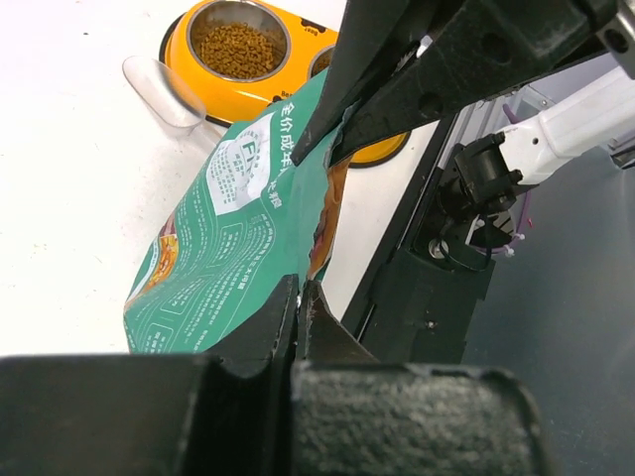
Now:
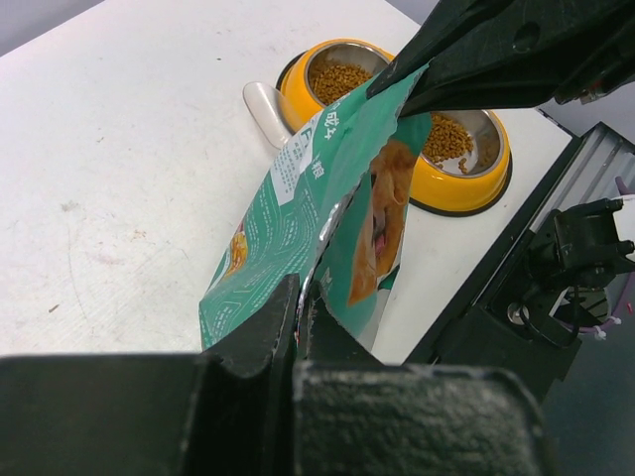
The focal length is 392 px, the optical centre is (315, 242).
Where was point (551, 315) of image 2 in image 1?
[467, 244]
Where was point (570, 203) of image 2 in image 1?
[469, 138]
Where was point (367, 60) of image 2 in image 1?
[252, 17]
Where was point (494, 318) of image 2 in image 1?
[418, 257]
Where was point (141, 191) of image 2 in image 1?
[29, 200]
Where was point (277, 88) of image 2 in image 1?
[161, 60]
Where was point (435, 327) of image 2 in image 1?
[366, 277]
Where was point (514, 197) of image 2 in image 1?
[419, 139]
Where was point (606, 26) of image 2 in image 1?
moved
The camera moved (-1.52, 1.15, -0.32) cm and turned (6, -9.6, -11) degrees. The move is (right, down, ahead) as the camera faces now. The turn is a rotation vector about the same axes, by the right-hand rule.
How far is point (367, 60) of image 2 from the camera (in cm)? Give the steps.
Same point in image 1: (252, 17)
Lens distortion: small
With the camera's turn undone = (252, 17) rotated by (-6, 9.6, 11) degrees = (357, 68)
Disparity in x = 357 - 367 = -10 px
Pixels from centre = 357 - 315 = 42 px
Depth = (focal length * move right - pixels from centre * move ahead) / disparity = (392 * (-1.52) - 42 * (-0.32)) / (-10) = (-595.84 - (-13.44)) / (-10) = -582.4 / (-10) = 58.2 cm
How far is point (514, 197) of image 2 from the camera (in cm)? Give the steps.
Same point in image 1: (419, 139)
Lens distortion: small
With the camera's turn undone = (419, 139) rotated by (-6, 9.6, 11) degrees = (505, 205)
Disparity in x = 505 - 514 = -9 px, too small to triangulate
Estimated depth ≈ 57.9 cm
